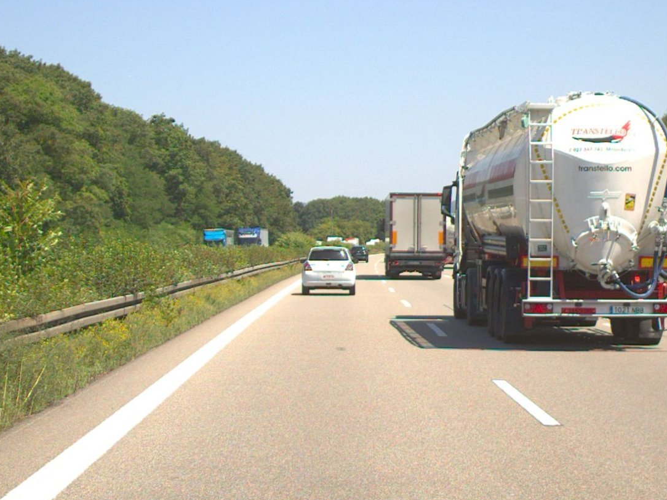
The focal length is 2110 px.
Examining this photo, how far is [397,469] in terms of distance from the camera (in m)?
14.2

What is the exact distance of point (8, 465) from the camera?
46.7 ft

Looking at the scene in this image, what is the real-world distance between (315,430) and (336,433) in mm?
326

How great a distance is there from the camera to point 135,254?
35.8 m

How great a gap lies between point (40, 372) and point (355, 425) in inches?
181

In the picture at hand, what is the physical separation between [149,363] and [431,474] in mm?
12492

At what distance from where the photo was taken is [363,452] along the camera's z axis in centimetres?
1541

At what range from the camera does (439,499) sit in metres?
12.6

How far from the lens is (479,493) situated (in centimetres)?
1290

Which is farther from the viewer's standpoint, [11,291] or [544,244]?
[544,244]

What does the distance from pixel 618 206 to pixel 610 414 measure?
10784 mm

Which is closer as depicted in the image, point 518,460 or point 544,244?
point 518,460

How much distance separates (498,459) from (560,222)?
606 inches

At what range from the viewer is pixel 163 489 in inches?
513

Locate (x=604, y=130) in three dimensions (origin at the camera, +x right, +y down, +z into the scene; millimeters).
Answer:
(3791, -1670, 29434)

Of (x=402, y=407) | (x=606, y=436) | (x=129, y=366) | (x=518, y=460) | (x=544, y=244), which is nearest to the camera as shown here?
(x=518, y=460)

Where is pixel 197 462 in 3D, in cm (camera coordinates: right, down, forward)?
(-94, 146, 1458)

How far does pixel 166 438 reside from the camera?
16.3 m

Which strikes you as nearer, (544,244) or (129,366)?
(129,366)

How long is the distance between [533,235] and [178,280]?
34.6 ft

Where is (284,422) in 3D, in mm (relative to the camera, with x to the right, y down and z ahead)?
(-415, 1458, 17937)

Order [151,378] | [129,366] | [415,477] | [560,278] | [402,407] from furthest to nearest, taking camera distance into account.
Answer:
[560,278]
[129,366]
[151,378]
[402,407]
[415,477]

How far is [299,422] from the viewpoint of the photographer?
18.0 meters
